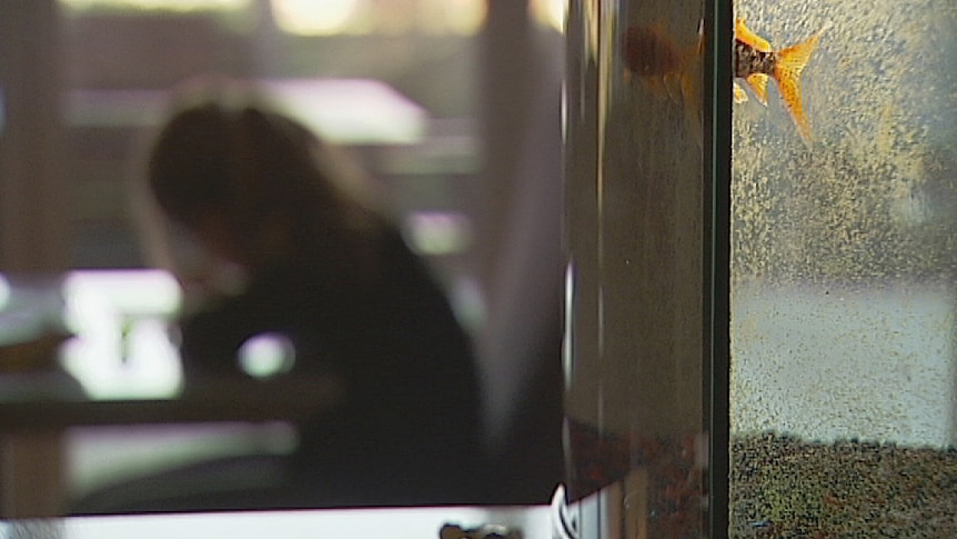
If I'm looking through this camera, how far away is the blurred child silhouette at (321, 305)? Round it.
Answer:
Roughly 235 cm.
Point (693, 299) — depth? Round it.
Answer:
Roughly 85 cm.
What's the camera's distance to point (341, 168)? Round it.
Answer:
Roughly 238 cm.
What depth does the camera see point (352, 160) at? Round it.
Answer:
Roughly 238 cm.
How far is it from point (352, 160) over to the blurred child silhouette at (321, 305)? Round it.
Answer:
Roughly 21 cm.
What is the distance between point (94, 155) and point (693, 299), measured point to point? Round it.
Answer:
Roughly 165 cm.
